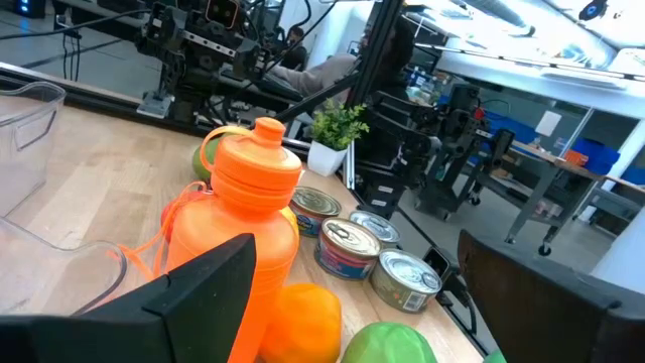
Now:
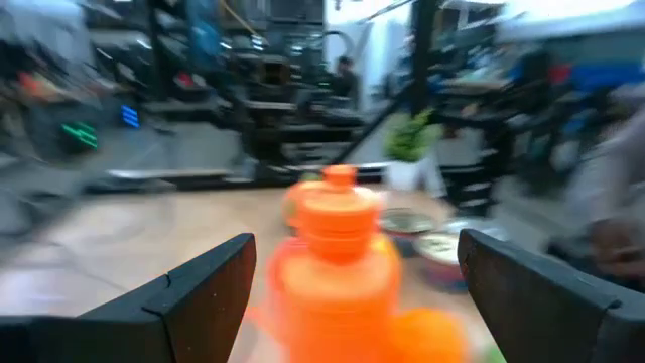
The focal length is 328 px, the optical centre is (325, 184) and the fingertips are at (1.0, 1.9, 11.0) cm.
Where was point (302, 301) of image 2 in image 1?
[195, 250]
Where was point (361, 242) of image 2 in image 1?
[275, 203]
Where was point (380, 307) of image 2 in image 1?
[275, 272]
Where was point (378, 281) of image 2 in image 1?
[279, 247]
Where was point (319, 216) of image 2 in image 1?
[238, 165]
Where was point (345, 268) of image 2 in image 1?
[250, 226]
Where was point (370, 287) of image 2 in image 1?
[270, 251]
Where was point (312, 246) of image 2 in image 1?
[222, 195]
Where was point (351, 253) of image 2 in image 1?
[261, 212]
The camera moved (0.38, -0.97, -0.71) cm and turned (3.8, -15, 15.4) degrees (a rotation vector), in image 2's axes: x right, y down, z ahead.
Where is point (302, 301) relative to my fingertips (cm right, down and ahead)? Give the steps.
In image 1: (195, 250)
Lens distortion: small
Corrected for the turn = (195, 250) rotated by (-3.8, 15, -15.4) degrees = (308, 288)
Parallax in y = 288 - 301 = -13 px
Pixels from centre = 288 - 184 = 104 px
Depth = (focal length * move down - pixels from centre * move ahead) / parallax = (328 * (-0.97) - 104 * (-0.71)) / (-13) = (-318.16 - (-73.84)) / (-13) = -244.32 / (-13) = 18.8 cm
Right of the camera = (x - centre x) * depth / focal length = (302 - 325) * 18.8 / 328 = -1.3 cm
Down from the camera = (y - centre y) * depth / focal length = (301 - 184) * 18.8 / 328 = 6.7 cm
Offset = (right, down, depth) - fingertips = (-1.3, 6.7, 18.8) - (1.0, 1.9, 11.0) = (-2.3, 4.8, 7.8) cm
Between the fingers? no
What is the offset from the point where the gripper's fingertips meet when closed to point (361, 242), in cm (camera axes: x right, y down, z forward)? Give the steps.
In image 1: (275, 203)
Lens distortion: small
Corrected for the turn = (275, 203) rotated by (-3.8, 15, -15.4) degrees = (370, 226)
Parallax in y = 226 - 242 = -16 px
Pixels from centre = 226 - 184 = 42 px
Depth = (focal length * move down - pixels from centre * move ahead) / parallax = (328 * (-0.97) - 42 * (-0.71)) / (-16) = (-318.16 - (-29.82)) / (-16) = -288.34 / (-16) = 18.0 cm
Right of the camera = (x - centre x) * depth / focal length = (361 - 325) * 18.0 / 328 = 2.0 cm
Down from the camera = (y - centre y) * depth / focal length = (242 - 184) * 18.0 / 328 = 3.2 cm
Offset = (right, down, depth) - fingertips = (2.0, 3.2, 18.0) - (1.0, 1.9, 11.0) = (1.0, 1.3, 7.0) cm
Between the fingers? no
